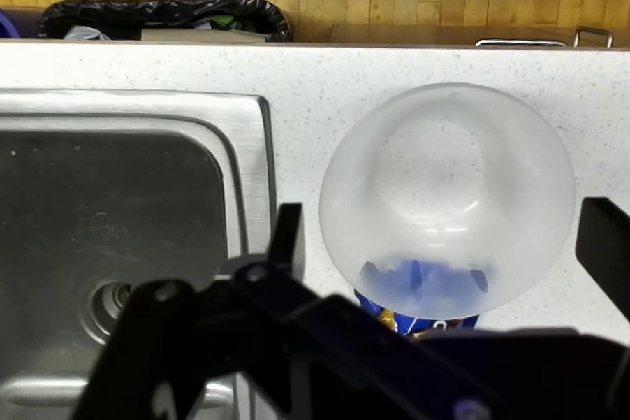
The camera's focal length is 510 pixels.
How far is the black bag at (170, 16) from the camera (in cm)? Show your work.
Physical size: about 36.3 cm
Edge pixels: (42, 15), (286, 18)
Size in pixels = sqrt((286 - 42)^2 + (18 - 15)^2) = 244 px
Depth = focal length * physical size / size in pixels = 510 * 36.3 / 244 = 75.9 cm
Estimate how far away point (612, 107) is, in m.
0.475
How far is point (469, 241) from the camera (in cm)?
48.8
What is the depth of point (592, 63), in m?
0.464
